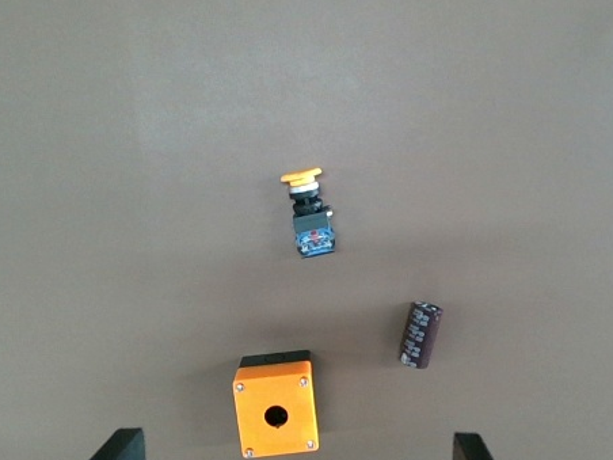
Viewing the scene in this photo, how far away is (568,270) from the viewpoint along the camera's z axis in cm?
52.1

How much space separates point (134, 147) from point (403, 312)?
0.307 meters

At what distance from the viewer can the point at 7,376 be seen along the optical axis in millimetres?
542

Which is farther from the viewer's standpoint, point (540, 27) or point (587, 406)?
point (587, 406)

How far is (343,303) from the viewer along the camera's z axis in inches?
20.78

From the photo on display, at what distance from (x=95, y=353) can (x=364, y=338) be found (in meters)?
0.273

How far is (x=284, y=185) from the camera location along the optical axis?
1.682 feet

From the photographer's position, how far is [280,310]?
1.738 ft

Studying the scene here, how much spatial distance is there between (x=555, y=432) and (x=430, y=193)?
0.981ft

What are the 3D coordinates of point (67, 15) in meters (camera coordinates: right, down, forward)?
(-0.215, -0.193, 0.493)

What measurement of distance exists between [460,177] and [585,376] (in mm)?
257

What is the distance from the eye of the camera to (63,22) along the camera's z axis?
494mm

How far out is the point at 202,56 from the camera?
0.497 m

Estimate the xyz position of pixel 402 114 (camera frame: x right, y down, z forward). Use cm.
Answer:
(9.2, -11.0, 50.2)

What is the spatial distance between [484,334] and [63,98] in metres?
0.471

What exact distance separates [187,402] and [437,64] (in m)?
0.419

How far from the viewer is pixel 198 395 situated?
1.783 feet

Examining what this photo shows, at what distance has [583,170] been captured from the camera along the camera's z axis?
50.7 centimetres

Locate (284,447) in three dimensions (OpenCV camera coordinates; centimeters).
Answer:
(-2.1, 20.3, 48.2)

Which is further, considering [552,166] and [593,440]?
[593,440]

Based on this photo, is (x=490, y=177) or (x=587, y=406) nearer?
(x=490, y=177)
